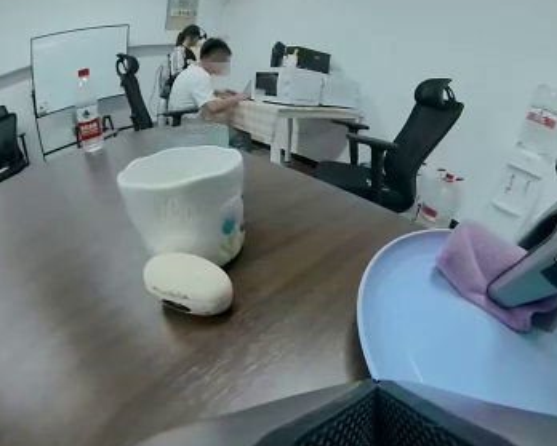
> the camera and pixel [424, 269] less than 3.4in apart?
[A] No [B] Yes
A
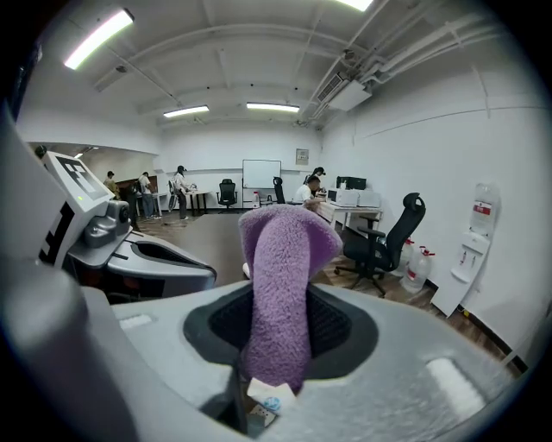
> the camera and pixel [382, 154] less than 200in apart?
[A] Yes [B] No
A
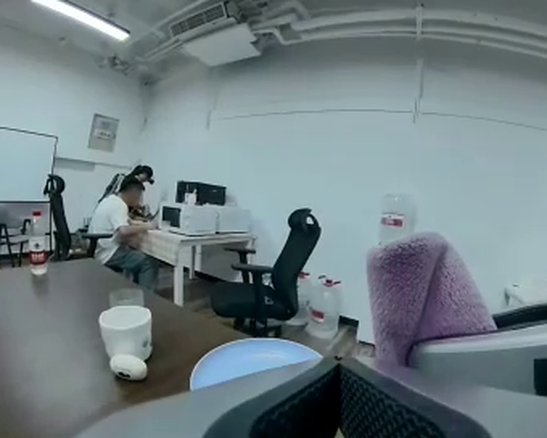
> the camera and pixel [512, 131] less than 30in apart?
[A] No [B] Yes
A
